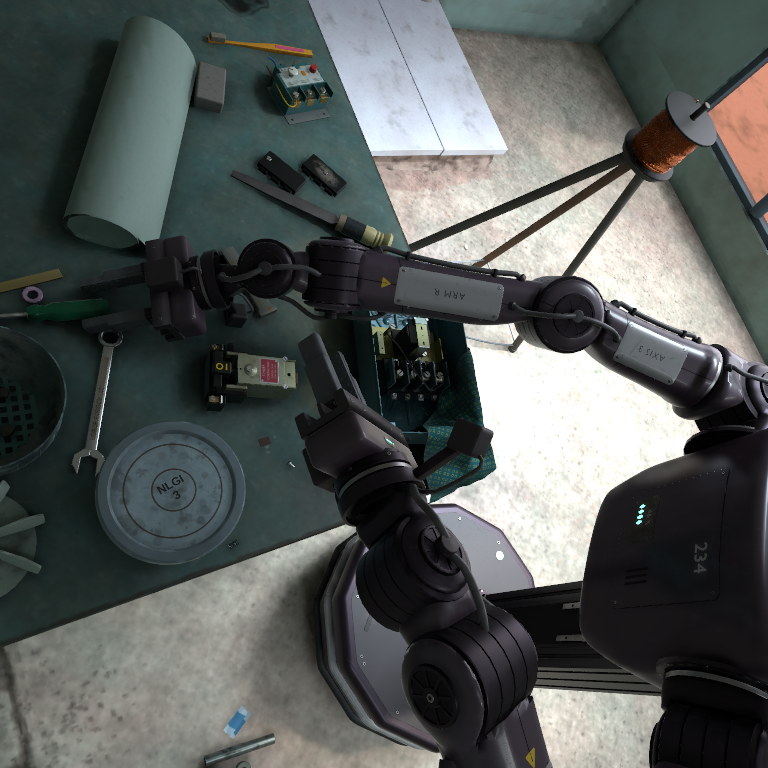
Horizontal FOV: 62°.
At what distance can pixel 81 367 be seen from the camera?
72.5cm

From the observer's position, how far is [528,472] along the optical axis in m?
1.979

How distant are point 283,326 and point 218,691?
3.129 feet

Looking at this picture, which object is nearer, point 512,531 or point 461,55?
point 512,531

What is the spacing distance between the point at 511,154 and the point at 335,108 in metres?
1.644

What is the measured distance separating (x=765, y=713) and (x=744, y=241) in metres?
2.563

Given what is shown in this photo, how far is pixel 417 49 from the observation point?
2314 mm

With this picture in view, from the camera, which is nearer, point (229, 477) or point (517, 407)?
point (229, 477)

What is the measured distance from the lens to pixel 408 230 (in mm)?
2130

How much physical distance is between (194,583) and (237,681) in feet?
0.775

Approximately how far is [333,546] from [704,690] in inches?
42.28

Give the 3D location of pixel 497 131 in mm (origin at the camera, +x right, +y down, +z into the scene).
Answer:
(418, -931, 2341)

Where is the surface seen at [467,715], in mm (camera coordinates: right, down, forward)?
(52, 205, 392)

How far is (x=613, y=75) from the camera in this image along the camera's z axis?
10.068 ft

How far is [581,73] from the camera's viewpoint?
9.683ft

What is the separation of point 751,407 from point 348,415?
59.9 centimetres

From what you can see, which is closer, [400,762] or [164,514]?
[164,514]

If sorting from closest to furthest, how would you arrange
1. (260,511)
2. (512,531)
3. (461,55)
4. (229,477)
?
(229,477), (260,511), (512,531), (461,55)

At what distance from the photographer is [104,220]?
0.800 metres

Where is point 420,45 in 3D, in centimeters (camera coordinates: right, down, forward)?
(13.4, -124.2, 233.0)

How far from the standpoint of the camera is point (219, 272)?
28.16 inches

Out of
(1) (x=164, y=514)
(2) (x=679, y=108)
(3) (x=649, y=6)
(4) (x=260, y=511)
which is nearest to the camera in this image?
(1) (x=164, y=514)

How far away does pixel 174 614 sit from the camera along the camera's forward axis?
55.62 inches
